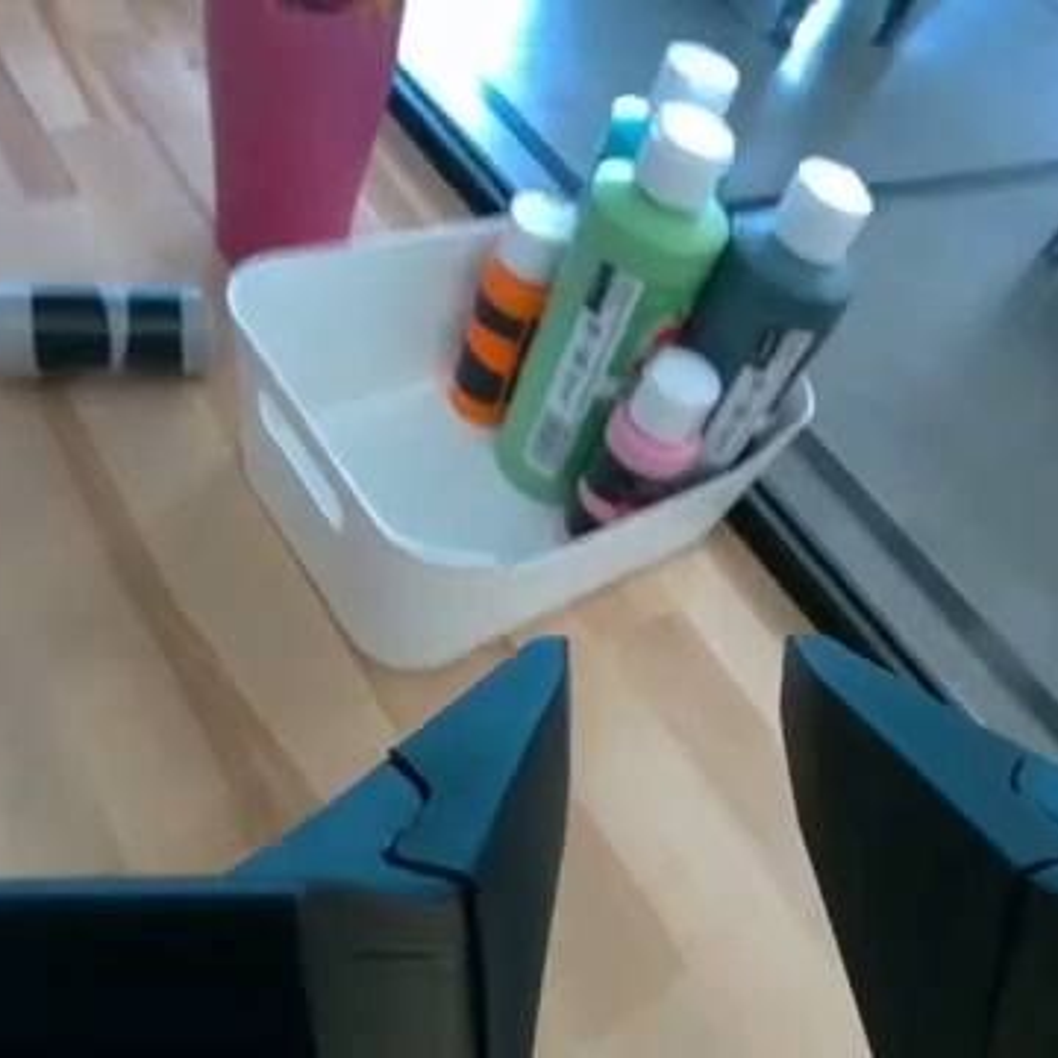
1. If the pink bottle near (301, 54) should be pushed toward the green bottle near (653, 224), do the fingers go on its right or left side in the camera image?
Left
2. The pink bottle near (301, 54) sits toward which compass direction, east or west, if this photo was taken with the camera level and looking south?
East
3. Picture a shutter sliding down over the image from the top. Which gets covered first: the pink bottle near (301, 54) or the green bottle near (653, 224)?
The pink bottle
